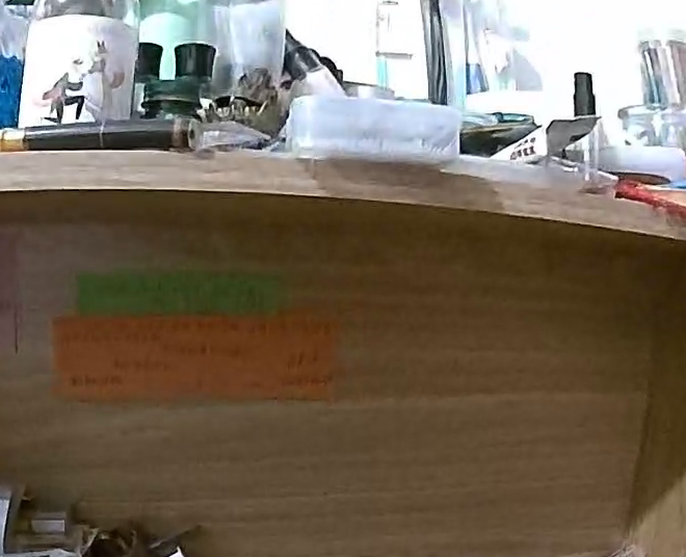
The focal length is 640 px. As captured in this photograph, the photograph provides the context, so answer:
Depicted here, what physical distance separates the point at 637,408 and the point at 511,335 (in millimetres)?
169

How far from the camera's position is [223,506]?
0.454 metres

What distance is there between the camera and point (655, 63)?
490mm

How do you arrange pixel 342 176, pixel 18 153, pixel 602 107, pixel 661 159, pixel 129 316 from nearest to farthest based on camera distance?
pixel 18 153
pixel 342 176
pixel 661 159
pixel 129 316
pixel 602 107

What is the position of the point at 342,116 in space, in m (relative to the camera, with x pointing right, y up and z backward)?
(0.001, 0.059, -0.229)

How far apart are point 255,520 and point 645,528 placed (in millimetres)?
378

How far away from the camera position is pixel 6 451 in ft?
1.321

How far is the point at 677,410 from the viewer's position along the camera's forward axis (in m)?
0.524

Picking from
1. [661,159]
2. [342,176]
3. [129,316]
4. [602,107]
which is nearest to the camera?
[342,176]

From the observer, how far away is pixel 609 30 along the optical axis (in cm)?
55.7

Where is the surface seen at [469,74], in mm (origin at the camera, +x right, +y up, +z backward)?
(95, 156, -457)

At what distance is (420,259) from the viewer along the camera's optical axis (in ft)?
1.609

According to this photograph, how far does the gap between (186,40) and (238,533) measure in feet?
1.164

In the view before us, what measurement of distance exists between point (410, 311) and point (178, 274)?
0.577 ft

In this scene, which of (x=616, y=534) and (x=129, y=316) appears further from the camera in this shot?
(x=616, y=534)

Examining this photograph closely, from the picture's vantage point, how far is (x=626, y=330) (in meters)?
0.553

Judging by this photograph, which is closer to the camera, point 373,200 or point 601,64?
point 373,200

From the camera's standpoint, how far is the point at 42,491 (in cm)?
41.1

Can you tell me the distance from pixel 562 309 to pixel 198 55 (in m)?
0.376

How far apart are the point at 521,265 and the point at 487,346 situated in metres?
0.073

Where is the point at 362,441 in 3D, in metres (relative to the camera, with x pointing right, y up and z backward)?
(0.016, -0.125, -0.484)

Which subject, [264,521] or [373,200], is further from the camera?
[264,521]

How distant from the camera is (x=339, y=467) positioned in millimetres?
480
